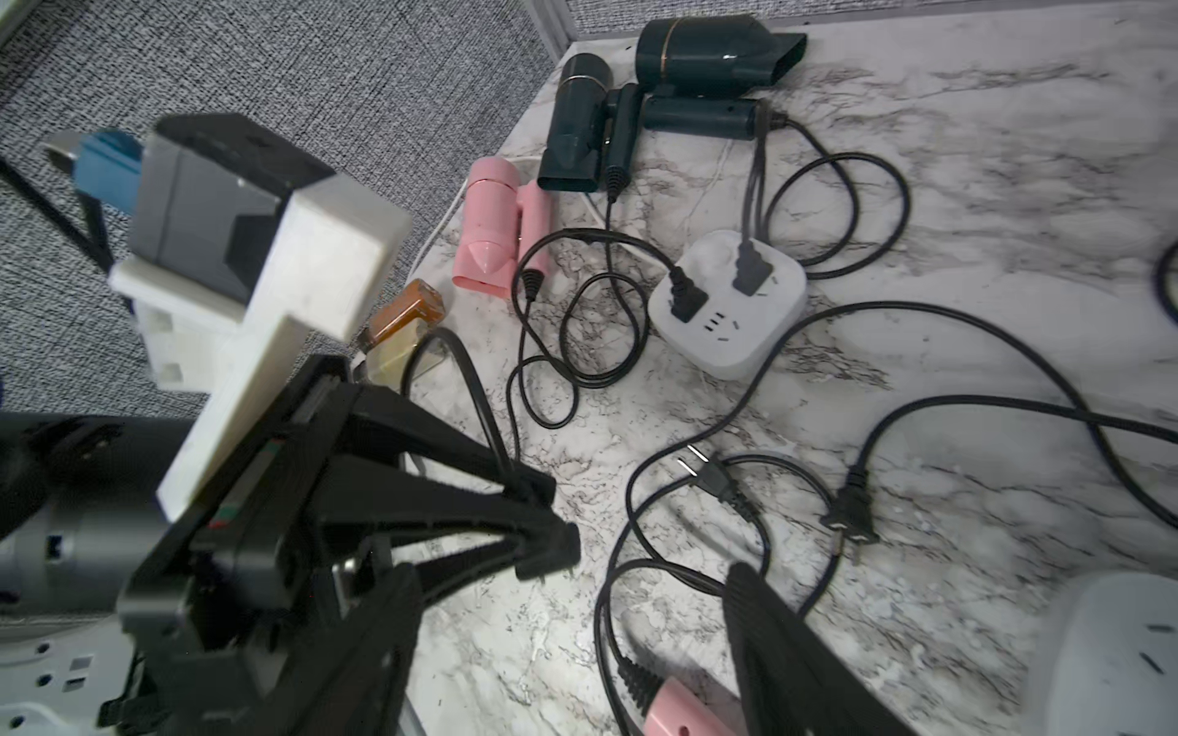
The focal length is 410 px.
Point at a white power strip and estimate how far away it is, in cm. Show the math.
Position in the image: (730, 335)
Edge pixels: (679, 260), (777, 338)
Size in the image = √((777 − 679)² + (338 − 260)²) = 125 px
True size ≈ 10.1 cm
Depth = focal length × true size / size in the image = 410 × 10.1 / 125 = 33.1 cm
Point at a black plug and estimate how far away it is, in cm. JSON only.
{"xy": [848, 517], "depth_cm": 23.9}
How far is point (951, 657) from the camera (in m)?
0.214
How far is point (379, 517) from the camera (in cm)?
11.5
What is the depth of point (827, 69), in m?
0.400
